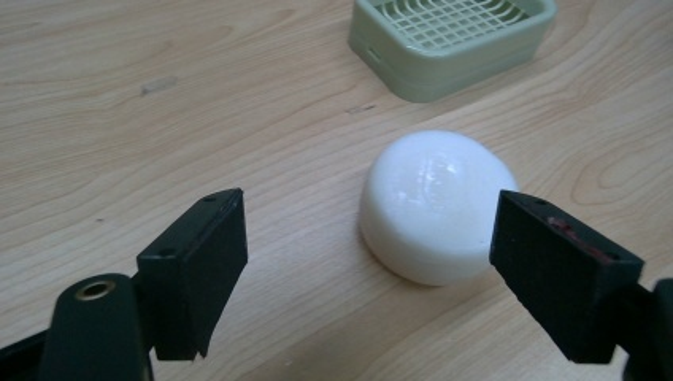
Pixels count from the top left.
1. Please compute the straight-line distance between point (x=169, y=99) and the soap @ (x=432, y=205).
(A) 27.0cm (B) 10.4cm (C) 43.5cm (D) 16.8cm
D
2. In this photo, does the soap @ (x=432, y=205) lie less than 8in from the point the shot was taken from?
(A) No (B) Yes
B
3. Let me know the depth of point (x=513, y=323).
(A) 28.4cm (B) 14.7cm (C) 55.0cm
B
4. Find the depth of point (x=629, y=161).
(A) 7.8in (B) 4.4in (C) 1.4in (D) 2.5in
A
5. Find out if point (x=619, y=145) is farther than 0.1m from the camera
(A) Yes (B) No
A
